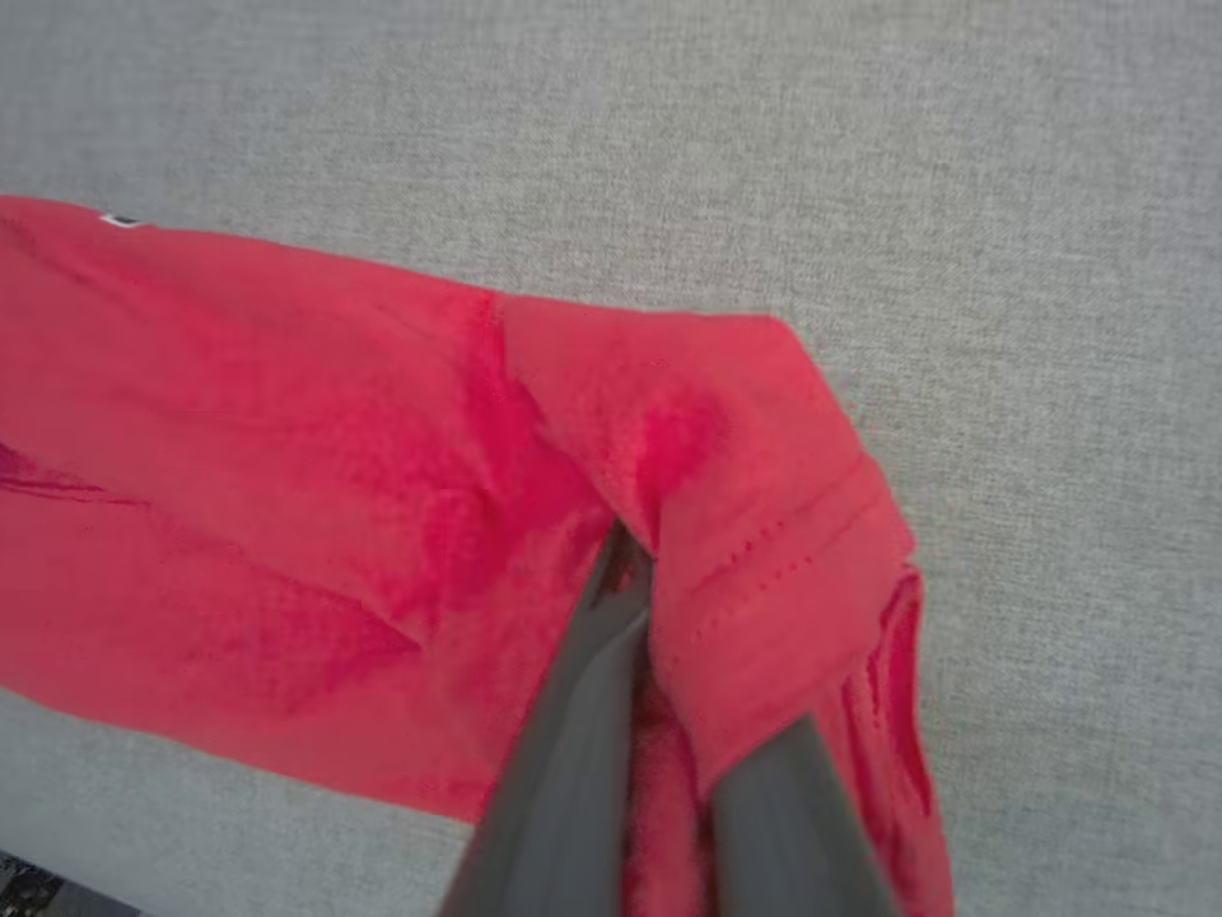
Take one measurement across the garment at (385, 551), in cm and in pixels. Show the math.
Real size ≈ 13.4 cm
Edge pixels: (337, 789), (440, 280)
Size in pixels = √((440 − 337)² + (789 − 280)²) = 519 px
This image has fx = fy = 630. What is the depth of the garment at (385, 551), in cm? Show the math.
Depth = focal length × real size ÷ size in pixels = 630 × 13.4 ÷ 519 = 16.3 cm
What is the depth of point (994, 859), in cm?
13.7
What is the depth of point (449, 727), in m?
0.153
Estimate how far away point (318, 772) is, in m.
0.163
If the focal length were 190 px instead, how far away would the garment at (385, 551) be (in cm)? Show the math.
Depth = focal length × real size ÷ size in pixels = 190 × 13.4 ÷ 519 = 4.9 cm
